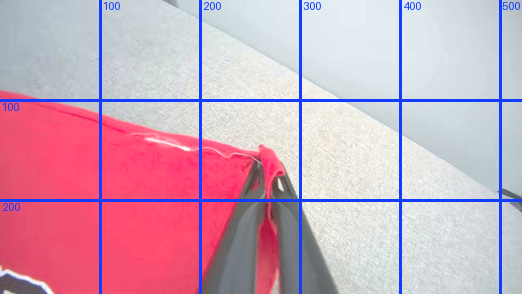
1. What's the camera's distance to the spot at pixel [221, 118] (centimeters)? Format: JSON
{"answer_cm": 25.5}
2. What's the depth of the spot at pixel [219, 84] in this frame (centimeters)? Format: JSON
{"answer_cm": 28.0}
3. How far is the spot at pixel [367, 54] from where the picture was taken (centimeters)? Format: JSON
{"answer_cm": 41.7}
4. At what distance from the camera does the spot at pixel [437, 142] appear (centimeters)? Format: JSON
{"answer_cm": 45.8}
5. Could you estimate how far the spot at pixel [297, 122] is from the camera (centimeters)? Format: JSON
{"answer_cm": 27.1}
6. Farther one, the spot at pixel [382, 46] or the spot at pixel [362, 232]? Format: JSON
{"answer": "spot at pixel [382, 46]"}
